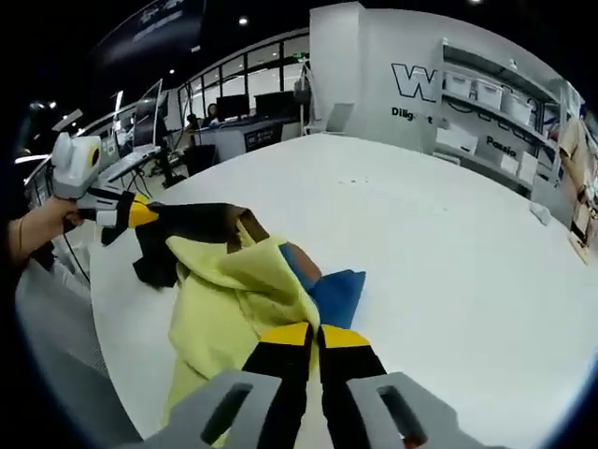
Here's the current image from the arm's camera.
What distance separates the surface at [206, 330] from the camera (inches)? Around 5.5 in.
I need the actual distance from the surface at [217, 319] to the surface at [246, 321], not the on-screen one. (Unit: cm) They're about 2.7 cm apart.
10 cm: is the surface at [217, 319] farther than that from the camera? yes
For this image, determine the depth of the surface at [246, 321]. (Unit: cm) 15.2 cm, roughly.
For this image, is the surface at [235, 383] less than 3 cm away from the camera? no
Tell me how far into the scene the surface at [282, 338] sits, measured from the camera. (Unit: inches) It's about 3.4 in away.
